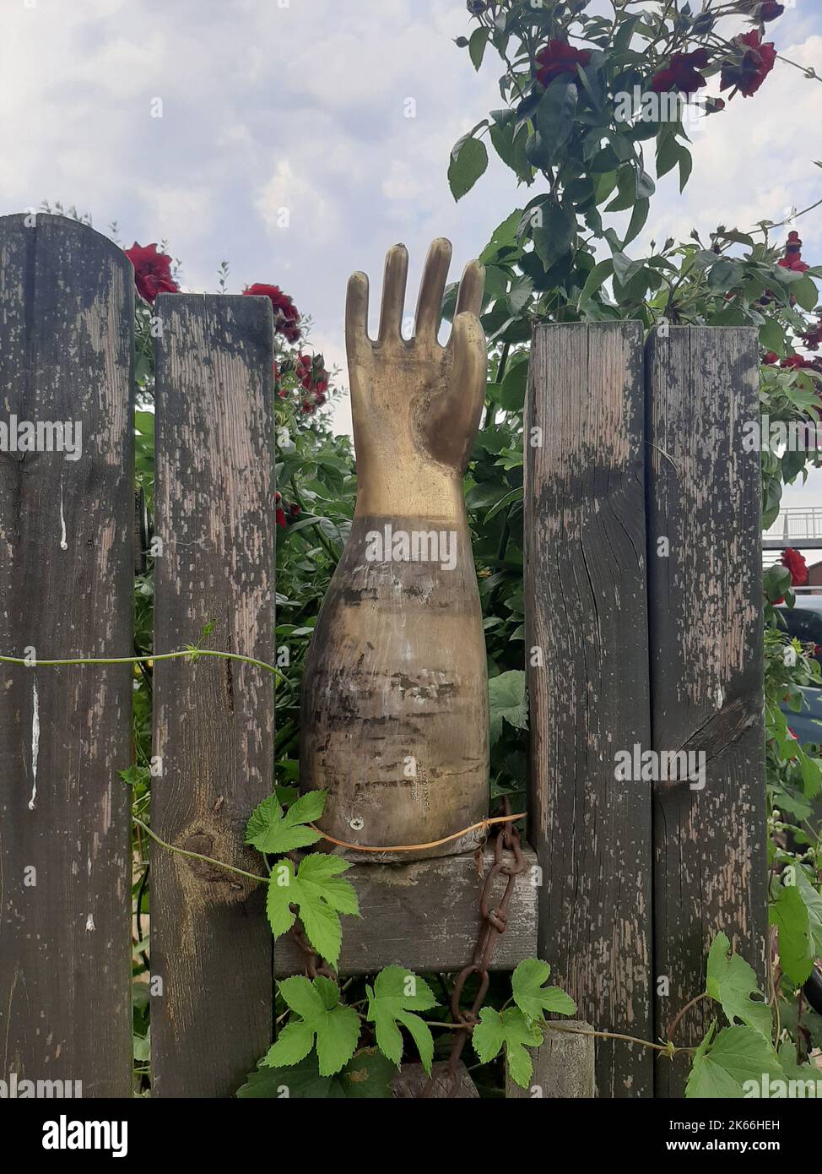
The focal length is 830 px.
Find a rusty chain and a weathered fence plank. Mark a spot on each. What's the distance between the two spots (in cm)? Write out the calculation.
Rusty chain: pixel (484, 945), depth: about 65.2 cm
Weathered fence plank: pixel (210, 694), depth: about 66.8 cm
Gap across the image: about 29.3 cm
Depth gap = 66.8 - 65.2 = 1.6 cm
Total distance = sqrt(gap across the image^2 + depth gap^2) = sqrt(29.3^2 + 1.6^2) = 29.3 cm
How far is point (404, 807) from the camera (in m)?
0.645
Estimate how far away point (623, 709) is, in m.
0.700
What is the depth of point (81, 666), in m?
0.668
